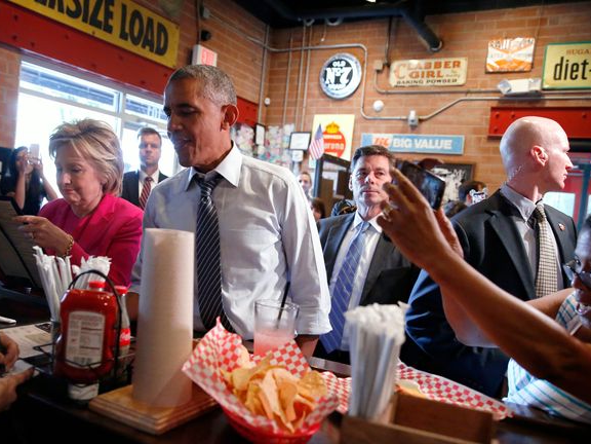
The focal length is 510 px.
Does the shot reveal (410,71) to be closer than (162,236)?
No

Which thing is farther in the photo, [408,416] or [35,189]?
[35,189]

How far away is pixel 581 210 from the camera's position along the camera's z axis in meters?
6.68

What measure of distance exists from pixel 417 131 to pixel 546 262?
4824 millimetres

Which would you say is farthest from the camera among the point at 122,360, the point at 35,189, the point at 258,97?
the point at 258,97

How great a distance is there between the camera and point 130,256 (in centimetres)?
209

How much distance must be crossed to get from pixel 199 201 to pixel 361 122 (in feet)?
18.7

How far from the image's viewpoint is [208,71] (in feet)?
6.22

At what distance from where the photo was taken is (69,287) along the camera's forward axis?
1.17 meters

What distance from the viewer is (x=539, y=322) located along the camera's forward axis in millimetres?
1030

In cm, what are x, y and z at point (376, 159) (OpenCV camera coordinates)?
(46, -35, 295)

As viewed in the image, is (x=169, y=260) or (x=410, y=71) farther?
(x=410, y=71)

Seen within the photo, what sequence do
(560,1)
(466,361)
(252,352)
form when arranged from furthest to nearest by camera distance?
(560,1)
(466,361)
(252,352)

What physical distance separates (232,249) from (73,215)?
878 mm

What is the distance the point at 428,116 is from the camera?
692 centimetres

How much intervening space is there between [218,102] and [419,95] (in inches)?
219

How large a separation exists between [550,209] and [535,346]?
177 cm

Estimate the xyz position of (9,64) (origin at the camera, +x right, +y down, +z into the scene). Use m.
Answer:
(-2.51, -1.38, 4.40)

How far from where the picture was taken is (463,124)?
6.75m

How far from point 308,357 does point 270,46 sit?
22.7 ft

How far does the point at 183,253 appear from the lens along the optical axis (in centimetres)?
107

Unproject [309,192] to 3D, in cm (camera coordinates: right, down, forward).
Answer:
(17, -37, 656)

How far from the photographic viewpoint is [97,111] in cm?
556
